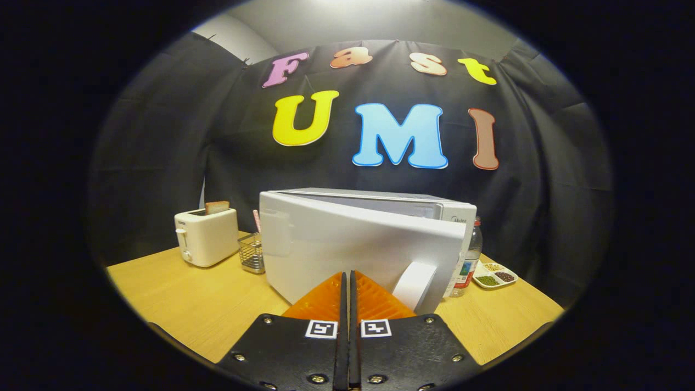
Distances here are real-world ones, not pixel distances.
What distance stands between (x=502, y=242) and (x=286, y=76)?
4.675 feet

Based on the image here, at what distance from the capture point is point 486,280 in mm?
311

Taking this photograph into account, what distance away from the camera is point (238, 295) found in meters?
0.28

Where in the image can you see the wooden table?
[204,304]

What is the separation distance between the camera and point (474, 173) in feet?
1.82

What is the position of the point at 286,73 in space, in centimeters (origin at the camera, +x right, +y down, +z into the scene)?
(-35.2, -80.2, 74.9)

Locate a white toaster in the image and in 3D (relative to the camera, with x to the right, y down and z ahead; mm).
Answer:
[206,236], at (-376, 118, 356)

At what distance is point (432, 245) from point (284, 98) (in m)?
0.92

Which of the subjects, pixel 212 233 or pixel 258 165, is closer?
pixel 212 233

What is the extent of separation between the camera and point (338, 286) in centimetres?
11.4

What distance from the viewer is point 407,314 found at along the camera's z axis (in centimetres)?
7.4

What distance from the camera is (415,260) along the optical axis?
12.5 cm

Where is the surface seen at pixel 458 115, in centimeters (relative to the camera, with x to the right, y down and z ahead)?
(44.1, -37.4, 55.3)

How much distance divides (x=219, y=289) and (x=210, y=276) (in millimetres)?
76

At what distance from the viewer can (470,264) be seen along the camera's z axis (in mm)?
275

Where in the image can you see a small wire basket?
[251,253]

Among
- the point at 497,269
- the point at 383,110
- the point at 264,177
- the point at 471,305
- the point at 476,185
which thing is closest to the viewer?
the point at 471,305

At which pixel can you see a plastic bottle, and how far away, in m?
(470, 260), 0.275 m

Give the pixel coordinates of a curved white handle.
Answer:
(415,286)

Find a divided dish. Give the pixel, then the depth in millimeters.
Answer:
(493, 275), 322 millimeters

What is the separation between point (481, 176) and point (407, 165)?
31.2 centimetres

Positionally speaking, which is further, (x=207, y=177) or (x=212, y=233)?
(x=207, y=177)

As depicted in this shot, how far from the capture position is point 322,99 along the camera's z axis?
0.68 metres
